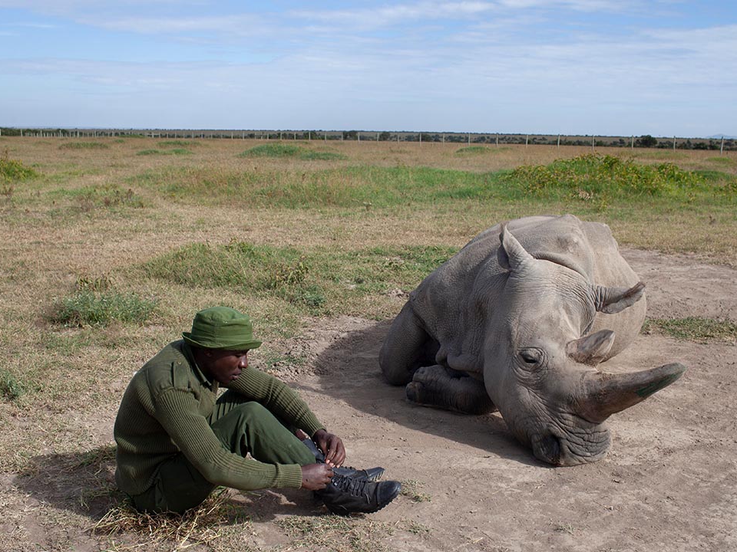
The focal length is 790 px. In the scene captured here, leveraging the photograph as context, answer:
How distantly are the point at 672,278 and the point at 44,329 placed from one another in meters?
6.93

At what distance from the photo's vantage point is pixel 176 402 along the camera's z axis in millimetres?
3401

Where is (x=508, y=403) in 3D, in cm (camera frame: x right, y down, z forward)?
(80, 73, 449)

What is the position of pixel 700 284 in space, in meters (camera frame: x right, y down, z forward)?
(3.81, 0.10, 9.08)

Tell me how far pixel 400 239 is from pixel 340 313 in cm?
412

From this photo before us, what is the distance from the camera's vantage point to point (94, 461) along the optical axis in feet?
14.3

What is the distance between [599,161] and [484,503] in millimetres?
16057

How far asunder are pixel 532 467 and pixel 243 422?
169 centimetres

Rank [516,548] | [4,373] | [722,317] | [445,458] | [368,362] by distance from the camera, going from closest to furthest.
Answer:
[516,548] → [445,458] → [4,373] → [368,362] → [722,317]

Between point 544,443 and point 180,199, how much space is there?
12.2m

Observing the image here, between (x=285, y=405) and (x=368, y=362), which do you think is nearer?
(x=285, y=405)

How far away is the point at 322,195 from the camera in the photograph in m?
15.6

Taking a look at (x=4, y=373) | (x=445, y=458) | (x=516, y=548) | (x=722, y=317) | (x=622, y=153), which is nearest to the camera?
(x=516, y=548)

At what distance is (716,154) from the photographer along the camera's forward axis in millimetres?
40763

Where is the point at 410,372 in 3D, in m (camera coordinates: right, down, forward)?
(0.31, 0.72, 5.88)

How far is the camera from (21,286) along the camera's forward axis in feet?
27.1

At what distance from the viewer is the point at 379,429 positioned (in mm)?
4977

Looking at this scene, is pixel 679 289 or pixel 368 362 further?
pixel 679 289

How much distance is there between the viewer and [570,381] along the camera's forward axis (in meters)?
4.24

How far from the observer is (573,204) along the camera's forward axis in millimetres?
15806

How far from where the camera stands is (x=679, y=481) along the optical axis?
171 inches

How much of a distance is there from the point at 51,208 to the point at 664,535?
490 inches

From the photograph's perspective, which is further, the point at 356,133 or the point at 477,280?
the point at 356,133
